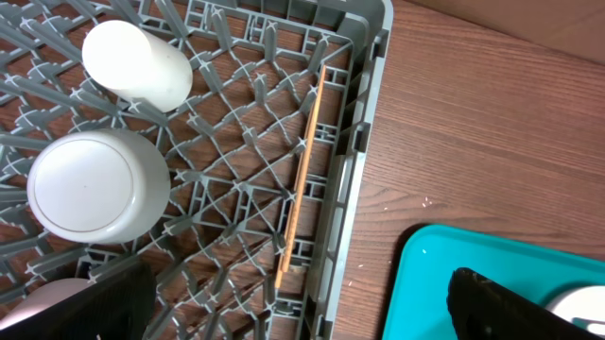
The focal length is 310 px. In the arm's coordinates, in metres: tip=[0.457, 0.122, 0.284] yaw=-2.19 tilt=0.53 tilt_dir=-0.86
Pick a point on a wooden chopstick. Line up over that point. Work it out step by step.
Wooden chopstick: pixel (309, 133)
Where the gripper would land: (270, 212)
Offset right in the picture: about 0.039 m
Offset up in the picture: about 0.089 m
Picture right, in the arm's axes = (cos(yaw), sin(yaw)) = (cos(-2.19), sin(-2.19)) = (-0.580, -0.814)
Picture up, in the arm's axes = (-sin(yaw), cos(yaw)) = (0.814, -0.580)
Move = offset right * picture right + offset up * picture up = 0.039 * (-0.580, -0.814) + 0.089 * (0.814, -0.580) = (0.050, -0.083) m
Target = tip + move = (0.457, 0.122) + (0.050, -0.083) = (0.507, 0.039) m
Distance to move = sqrt(0.050^2 + (-0.083)^2) = 0.097 m
Lined up already (within 0.02 m)? 0.097 >= 0.02, so no
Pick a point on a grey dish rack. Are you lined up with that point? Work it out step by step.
Grey dish rack: pixel (58, 104)
Where the gripper would land: (270, 212)
Offset right in the picture: about -0.227 m
Offset up in the picture: about 0.116 m
Picture right, in the arm's axes = (cos(yaw), sin(yaw)) = (cos(-2.19), sin(-2.19)) = (-0.580, -0.814)
Picture up, in the arm's axes = (-sin(yaw), cos(yaw)) = (0.814, -0.580)
Move = offset right * picture right + offset up * picture up = -0.227 * (-0.580, -0.814) + 0.116 * (0.814, -0.580) = (0.226, 0.117) m
Target = tip + move = (0.457, 0.122) + (0.226, 0.117) = (0.683, 0.239) m
Distance to move = sqrt(0.226^2 + 0.117^2) = 0.254 m
Lined up (within 0.02 m)? 0.254 >= 0.02, so no
